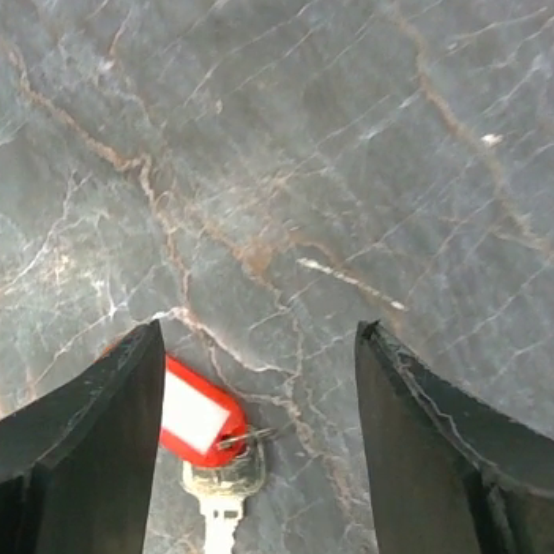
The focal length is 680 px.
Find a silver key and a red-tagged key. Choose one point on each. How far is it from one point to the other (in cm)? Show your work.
Silver key: pixel (221, 486), depth ≈ 19.2 cm
Red-tagged key: pixel (202, 412), depth ≈ 19.3 cm
Offset across the image ≈ 2.2 cm
Depth offset = 19.3 - 19.2 = 0.1 cm
Total distance = sqrt(offset across the image^2 + depth offset^2) = sqrt(2.2^2 + 0.1^2) = 2.2 cm
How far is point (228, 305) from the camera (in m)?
0.20
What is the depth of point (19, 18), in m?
0.22
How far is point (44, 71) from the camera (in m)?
0.22
